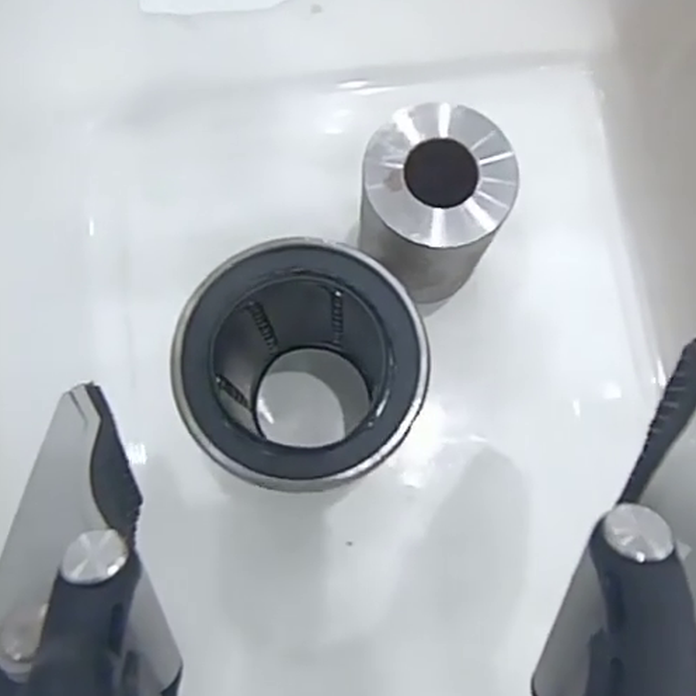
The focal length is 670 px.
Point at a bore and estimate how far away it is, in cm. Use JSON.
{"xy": [435, 201], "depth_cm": 16.1}
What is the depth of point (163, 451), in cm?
19.8
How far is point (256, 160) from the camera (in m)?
0.213
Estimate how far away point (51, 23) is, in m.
0.177
